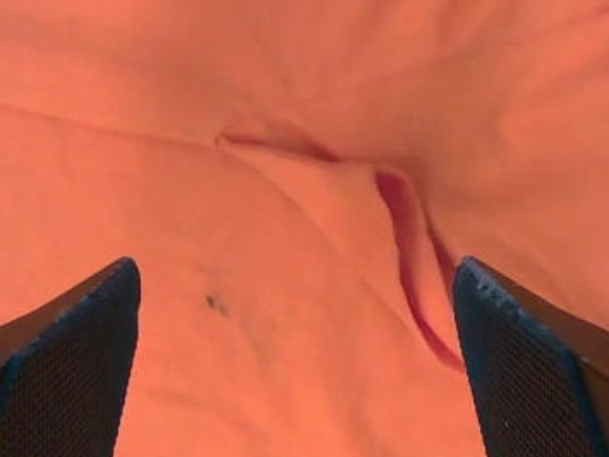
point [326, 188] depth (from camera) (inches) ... 9.8
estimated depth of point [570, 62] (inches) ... 9.2
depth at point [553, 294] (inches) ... 9.7
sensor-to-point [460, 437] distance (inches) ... 10.3
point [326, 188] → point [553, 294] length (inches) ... 3.6
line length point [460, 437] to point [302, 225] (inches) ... 4.0
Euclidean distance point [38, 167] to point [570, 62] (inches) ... 8.4
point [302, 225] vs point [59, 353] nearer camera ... point [59, 353]
